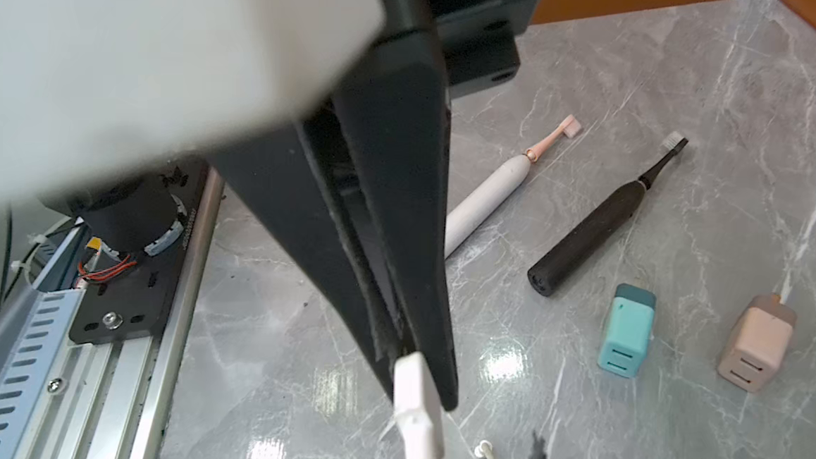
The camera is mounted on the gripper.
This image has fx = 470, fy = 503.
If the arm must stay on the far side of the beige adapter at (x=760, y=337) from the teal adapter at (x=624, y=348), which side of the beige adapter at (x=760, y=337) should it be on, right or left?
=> Right
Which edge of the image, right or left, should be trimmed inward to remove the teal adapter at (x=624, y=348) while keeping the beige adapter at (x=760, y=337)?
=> Left
